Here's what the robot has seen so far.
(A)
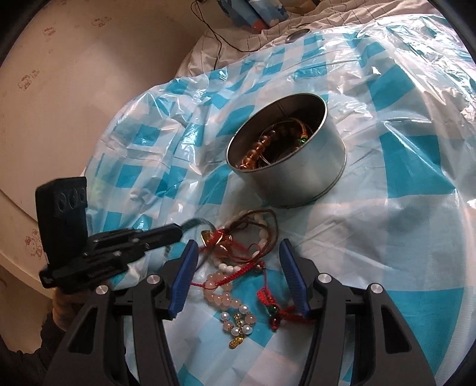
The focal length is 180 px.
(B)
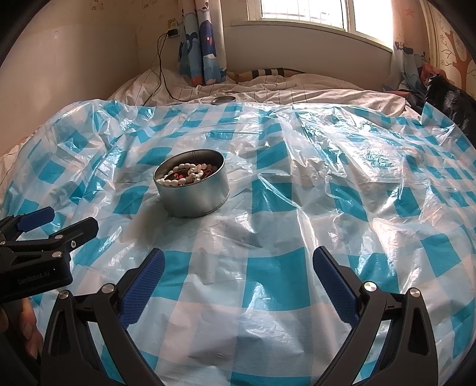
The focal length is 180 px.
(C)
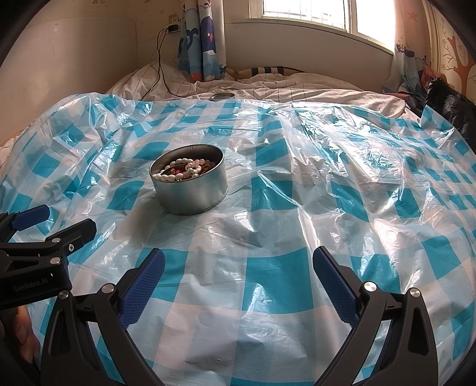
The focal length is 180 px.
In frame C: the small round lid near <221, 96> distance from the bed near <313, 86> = 0.458 metres
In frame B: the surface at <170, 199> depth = 0.212 metres
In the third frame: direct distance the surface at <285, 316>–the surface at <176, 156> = 0.243 metres
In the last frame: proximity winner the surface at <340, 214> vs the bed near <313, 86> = the surface at <340, 214>
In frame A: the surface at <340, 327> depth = 0.046 metres
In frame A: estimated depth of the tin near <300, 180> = 0.122 metres
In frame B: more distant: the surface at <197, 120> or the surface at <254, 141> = the surface at <197, 120>
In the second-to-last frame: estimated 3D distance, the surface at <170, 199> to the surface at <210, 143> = 0.196 metres
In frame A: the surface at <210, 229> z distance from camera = 0.199 metres
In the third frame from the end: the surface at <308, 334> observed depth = 0.082 metres
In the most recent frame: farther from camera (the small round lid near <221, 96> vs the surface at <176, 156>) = the small round lid near <221, 96>
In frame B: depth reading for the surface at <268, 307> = 0.126 metres
